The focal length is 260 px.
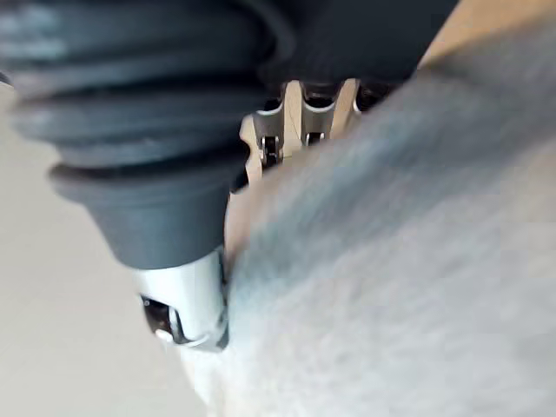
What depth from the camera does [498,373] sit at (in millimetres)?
43

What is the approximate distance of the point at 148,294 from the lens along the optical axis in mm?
64

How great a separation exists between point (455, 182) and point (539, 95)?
0.031 meters

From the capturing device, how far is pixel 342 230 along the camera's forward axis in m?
0.068

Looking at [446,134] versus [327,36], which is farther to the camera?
[446,134]

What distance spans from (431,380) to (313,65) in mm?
64

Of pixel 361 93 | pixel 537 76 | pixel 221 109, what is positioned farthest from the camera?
pixel 361 93

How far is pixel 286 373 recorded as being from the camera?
63 millimetres

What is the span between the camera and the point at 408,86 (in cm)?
7.5

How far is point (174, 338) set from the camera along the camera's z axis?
0.069 m

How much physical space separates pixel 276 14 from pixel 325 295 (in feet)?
0.203

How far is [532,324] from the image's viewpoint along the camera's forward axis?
0.144ft

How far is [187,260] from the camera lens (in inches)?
2.25

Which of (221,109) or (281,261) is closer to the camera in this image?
(221,109)

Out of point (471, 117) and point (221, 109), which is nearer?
point (221, 109)

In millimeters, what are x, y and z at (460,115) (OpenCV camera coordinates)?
(50, -27, 68)

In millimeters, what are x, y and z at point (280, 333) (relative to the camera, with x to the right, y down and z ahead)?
(2, 29, 66)

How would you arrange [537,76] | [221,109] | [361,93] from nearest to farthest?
[221,109] < [537,76] < [361,93]

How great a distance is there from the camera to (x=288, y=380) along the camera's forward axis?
0.062m

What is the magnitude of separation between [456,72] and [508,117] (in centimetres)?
2.0

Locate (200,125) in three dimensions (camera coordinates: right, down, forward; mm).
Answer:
(-11, -15, 42)
